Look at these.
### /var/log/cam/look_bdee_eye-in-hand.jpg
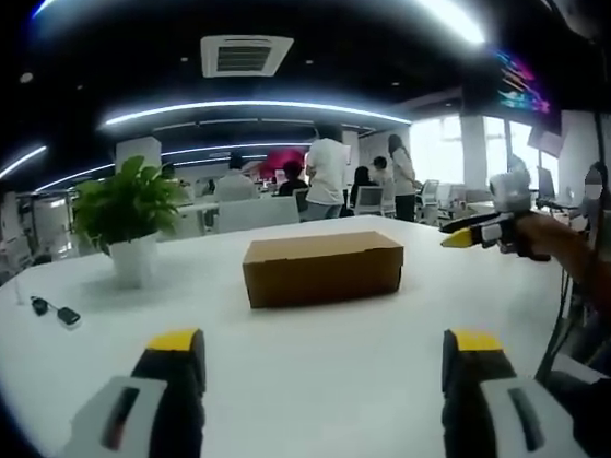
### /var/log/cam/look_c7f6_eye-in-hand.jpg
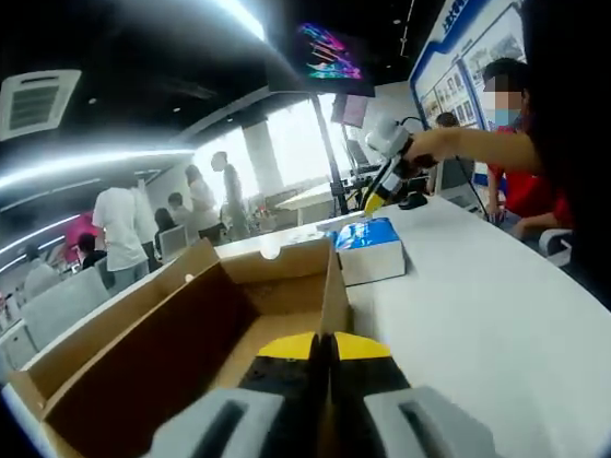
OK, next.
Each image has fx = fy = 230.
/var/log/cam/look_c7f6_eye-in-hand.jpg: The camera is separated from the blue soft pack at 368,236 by 0.34 m.
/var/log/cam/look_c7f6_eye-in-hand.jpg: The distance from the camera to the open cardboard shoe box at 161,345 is 0.16 m.
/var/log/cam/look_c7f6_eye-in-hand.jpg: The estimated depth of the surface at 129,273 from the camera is 1.56 m.
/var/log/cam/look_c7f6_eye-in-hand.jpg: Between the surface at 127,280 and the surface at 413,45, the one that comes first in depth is the surface at 127,280.
